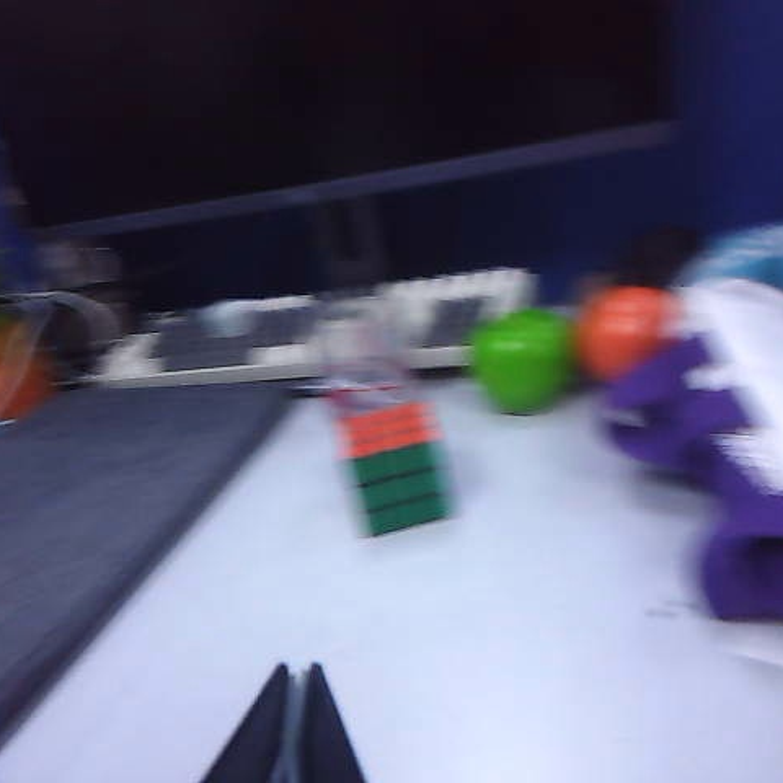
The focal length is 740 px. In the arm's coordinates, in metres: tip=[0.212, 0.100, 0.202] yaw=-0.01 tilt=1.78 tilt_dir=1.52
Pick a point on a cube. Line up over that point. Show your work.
Cube: pixel (393, 470)
Spot straight below the gripper: below the picture
Offset right in the picture ≈ -0.008 m
Offset up in the picture ≈ 0.331 m
Picture right, in the arm's axes = (cos(yaw), sin(yaw)) = (cos(-0.01), sin(-0.01)) = (1.000, -0.010)
Picture up, in the arm's axes = (-sin(yaw), cos(yaw)) = (0.010, 1.000)
Move = offset right × picture right + offset up × picture up = -0.008 × (1.000, -0.010) + 0.331 × (0.010, 1.000) = (-0.005, 0.331) m
Goal = tip + move = (0.212, 0.100) + (-0.005, 0.331) = (0.207, 0.431) m
Distance to move = √((-0.005)² + 0.331²) = 0.331 m
Lined up to begin with (within 0.02 m)? 0.331 ≥ 0.02, so no
